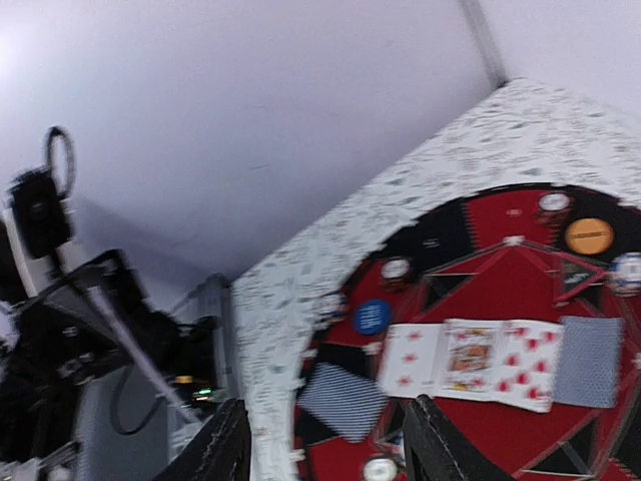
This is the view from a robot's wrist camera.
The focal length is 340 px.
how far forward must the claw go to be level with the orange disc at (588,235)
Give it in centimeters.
It's 20.4 cm.

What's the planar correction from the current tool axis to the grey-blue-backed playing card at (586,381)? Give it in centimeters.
You'd move 22.8 cm right and 11.7 cm down.

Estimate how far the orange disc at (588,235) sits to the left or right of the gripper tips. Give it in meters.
Looks like 0.290 m right.

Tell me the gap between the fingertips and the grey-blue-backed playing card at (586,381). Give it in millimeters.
269 mm from the fingertips.

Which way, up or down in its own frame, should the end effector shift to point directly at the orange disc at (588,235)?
The gripper should go down.

